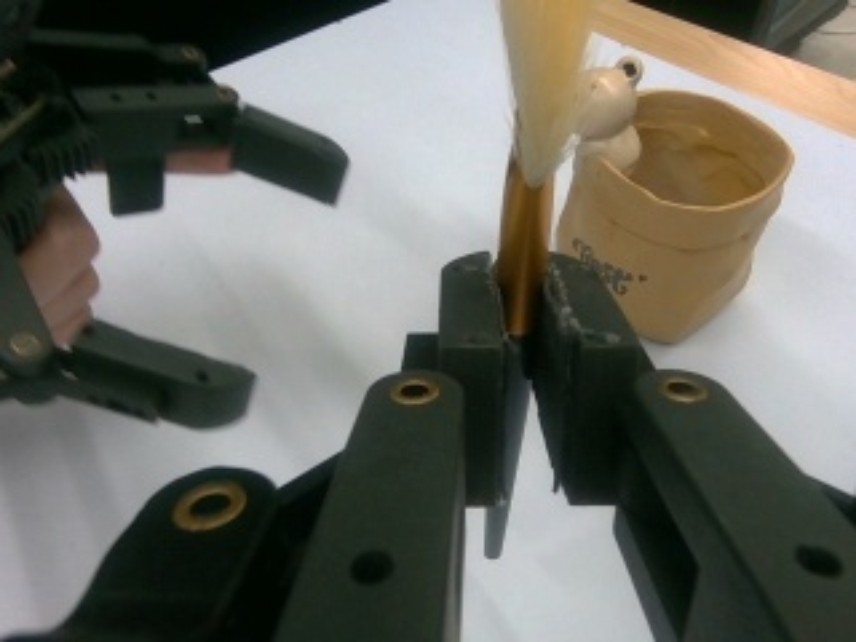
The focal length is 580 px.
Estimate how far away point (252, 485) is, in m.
0.064
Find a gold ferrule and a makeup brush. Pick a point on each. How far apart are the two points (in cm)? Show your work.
Gold ferrule: at (525, 204), depth ~ 9.5 cm
Makeup brush: at (557, 44), depth ~ 8.0 cm
Gap across the image ~ 1.9 cm
Depth gap = 9.5 - 8.0 = 1.5 cm
Distance = sqrt(gap across the image**2 + depth gap**2) = sqrt(1.9**2 + 1.5**2) = 2.4 cm
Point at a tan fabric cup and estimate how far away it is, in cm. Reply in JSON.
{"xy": [664, 223], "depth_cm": 20.2}
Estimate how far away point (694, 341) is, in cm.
25.3
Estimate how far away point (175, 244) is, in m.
0.320
